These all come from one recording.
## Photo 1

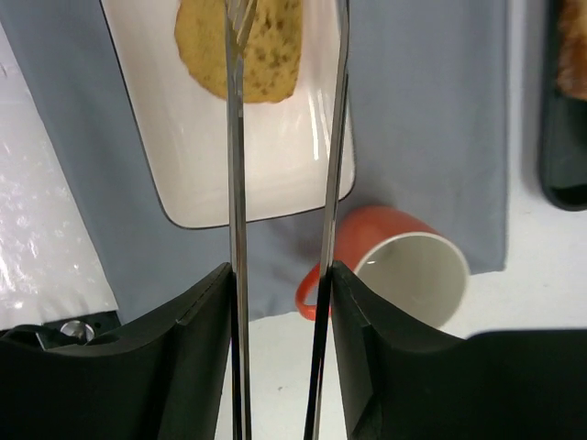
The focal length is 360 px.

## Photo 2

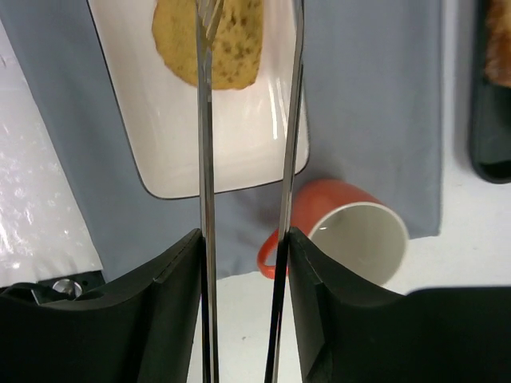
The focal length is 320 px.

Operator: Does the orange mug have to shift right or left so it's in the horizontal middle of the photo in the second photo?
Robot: Left
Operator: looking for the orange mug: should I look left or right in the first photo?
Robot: Right
